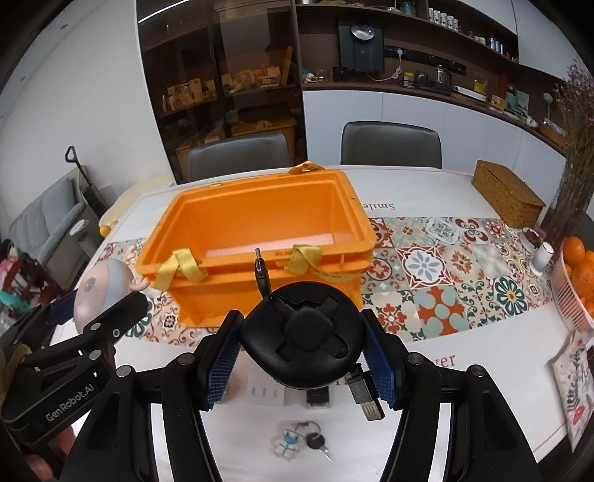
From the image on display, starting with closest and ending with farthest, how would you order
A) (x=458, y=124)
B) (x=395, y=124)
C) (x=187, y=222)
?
(x=187, y=222), (x=395, y=124), (x=458, y=124)

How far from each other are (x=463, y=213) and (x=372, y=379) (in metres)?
0.59

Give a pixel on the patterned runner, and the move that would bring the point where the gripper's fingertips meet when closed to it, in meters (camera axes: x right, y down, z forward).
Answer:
(446, 282), offset (0.259, 0.011, 0.220)

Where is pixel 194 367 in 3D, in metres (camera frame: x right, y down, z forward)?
(-0.038, 0.040, 0.068)

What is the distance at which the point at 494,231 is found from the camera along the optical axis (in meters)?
0.43

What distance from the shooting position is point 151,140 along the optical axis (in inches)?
51.07

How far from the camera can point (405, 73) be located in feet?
3.33

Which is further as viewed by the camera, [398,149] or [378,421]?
[398,149]

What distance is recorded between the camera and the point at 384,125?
657 mm

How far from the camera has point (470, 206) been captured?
509 mm

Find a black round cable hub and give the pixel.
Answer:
(303, 334)

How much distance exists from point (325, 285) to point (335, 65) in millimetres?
1529

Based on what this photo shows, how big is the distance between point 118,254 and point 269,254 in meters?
0.54

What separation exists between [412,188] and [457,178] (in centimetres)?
25.4

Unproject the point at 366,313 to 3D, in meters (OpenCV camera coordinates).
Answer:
(0.031, 0.027, 0.102)

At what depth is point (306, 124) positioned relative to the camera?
0.98 metres

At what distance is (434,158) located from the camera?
2.195ft

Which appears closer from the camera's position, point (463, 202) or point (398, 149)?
point (463, 202)

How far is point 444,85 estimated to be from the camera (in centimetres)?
91.3
